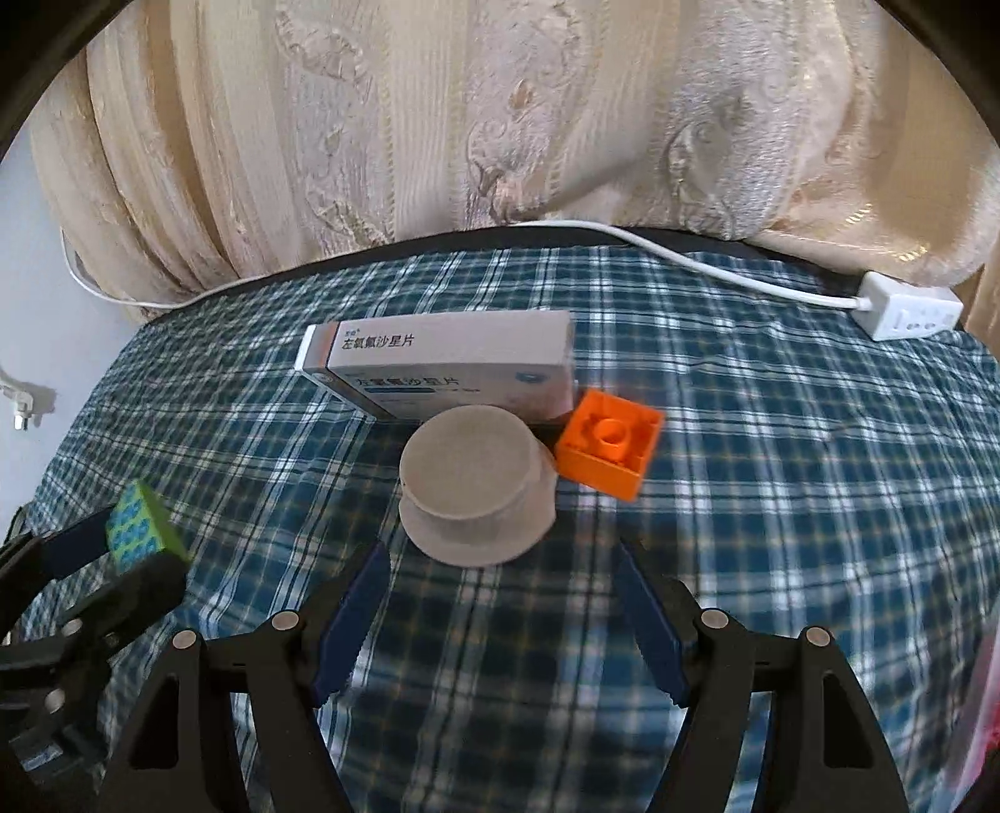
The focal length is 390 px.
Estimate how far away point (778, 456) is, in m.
0.139
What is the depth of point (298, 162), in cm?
25.0
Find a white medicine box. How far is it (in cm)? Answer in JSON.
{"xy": [450, 362], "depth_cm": 11.6}
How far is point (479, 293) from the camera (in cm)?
24.7
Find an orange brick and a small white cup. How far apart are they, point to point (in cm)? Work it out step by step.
Orange brick: at (610, 450), depth ≈ 13.1 cm
Small white cup: at (477, 494), depth ≈ 12.7 cm
Gap across the image ≈ 4.8 cm
Depth gap = 13.1 - 12.7 = 0.4 cm
Distance = √(gap across the image² + depth gap²) = √(4.8² + 0.4²) = 4.8 cm
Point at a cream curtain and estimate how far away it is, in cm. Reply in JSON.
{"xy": [500, 126], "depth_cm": 22.2}
